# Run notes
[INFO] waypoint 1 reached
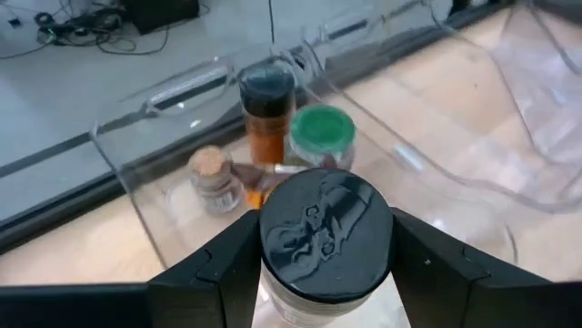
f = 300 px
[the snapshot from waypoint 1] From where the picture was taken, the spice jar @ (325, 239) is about 3.5 inches away.
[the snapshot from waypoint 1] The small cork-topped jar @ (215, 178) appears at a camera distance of 9.5 inches.
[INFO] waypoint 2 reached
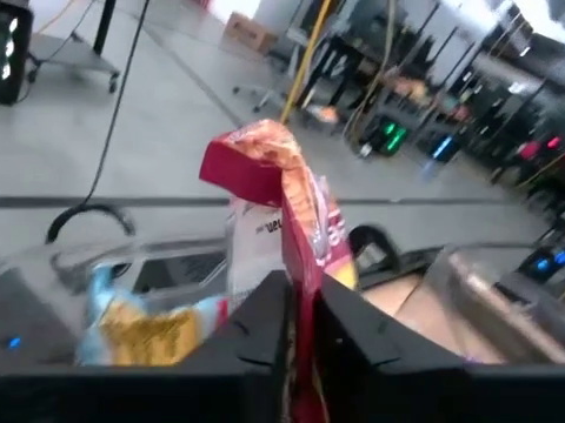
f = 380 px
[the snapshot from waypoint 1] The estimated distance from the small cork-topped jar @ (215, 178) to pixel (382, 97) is 9.7 inches.
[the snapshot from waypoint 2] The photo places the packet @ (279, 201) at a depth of 4.6 inches.
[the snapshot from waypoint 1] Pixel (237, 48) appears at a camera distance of 74.9 inches.
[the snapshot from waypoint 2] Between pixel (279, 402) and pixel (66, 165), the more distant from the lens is pixel (66, 165).
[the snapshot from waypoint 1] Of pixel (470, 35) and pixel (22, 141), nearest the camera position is pixel (470, 35).
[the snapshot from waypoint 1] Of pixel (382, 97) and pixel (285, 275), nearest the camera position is pixel (285, 275).
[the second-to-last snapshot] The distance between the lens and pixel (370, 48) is 15.0 inches.
